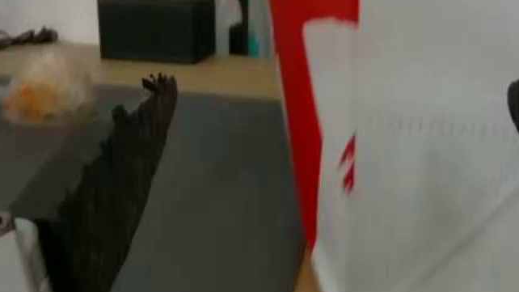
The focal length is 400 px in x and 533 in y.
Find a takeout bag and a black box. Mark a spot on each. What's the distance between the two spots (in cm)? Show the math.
Takeout bag: at (450, 209), depth: about 21.5 cm
Black box: at (143, 27), depth: about 76.6 cm
Difference across the image: about 42.5 cm
Depth difference = 76.6 - 21.5 = 55.1 cm
Straight-line distance = sqrt(difference across the image^2 + depth difference^2) = sqrt(42.5^2 + 55.1^2) = 69.6 cm
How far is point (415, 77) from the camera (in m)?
0.205
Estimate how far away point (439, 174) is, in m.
0.213
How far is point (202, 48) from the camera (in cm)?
81.1
